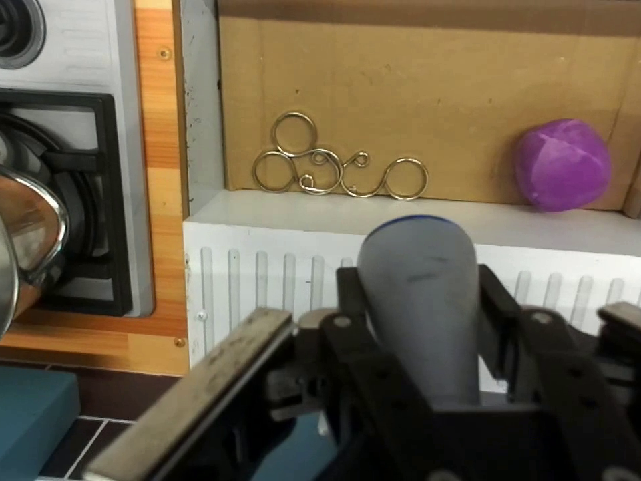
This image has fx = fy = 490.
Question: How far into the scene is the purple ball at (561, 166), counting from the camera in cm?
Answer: Roughly 33.3 cm.

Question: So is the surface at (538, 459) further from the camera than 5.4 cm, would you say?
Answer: Yes

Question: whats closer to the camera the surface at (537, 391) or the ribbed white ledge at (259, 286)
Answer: Pretty sure it's the surface at (537, 391).

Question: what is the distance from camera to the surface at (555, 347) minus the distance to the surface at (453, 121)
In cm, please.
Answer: Estimated -27.0 cm.

